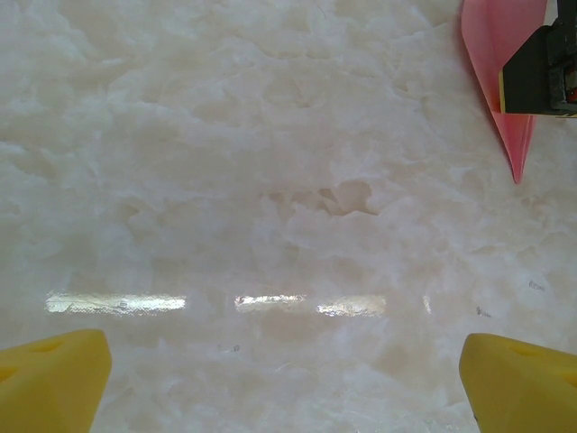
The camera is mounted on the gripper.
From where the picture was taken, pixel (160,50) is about 254 millimeters away.
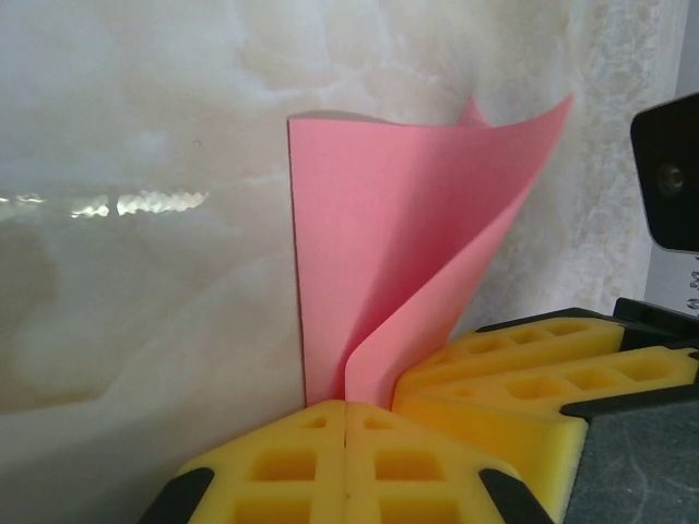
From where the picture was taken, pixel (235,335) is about 75 millimeters away.
